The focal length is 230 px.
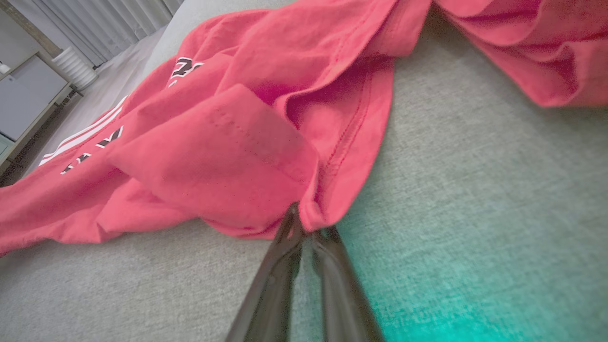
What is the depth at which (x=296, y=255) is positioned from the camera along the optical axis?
0.079m

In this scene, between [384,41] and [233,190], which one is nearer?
[233,190]

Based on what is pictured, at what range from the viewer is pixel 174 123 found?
0.304 feet

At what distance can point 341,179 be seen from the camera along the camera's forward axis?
0.330ft

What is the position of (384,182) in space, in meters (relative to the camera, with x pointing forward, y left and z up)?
(0.099, -0.034, 0.003)

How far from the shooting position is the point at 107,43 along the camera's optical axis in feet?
9.615

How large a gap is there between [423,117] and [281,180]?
74mm

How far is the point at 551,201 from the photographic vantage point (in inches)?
2.98

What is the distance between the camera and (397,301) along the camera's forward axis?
7.7cm

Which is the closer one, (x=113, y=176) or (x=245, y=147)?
(x=245, y=147)

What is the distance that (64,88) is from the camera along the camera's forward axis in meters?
2.164

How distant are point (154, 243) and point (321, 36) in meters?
0.146

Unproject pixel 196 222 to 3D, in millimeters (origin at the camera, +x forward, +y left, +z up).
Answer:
(121, 56, -17)

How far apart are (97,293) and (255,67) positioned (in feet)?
0.481

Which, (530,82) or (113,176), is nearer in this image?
(530,82)

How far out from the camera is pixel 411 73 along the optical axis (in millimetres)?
129

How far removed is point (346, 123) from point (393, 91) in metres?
0.035

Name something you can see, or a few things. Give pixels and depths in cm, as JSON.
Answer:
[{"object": "jersey", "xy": [213, 143], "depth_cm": 9.0}, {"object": "grey cushion", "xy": [475, 189], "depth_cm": 8.6}, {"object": "stitched red hem", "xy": [327, 209], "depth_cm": 9.4}]
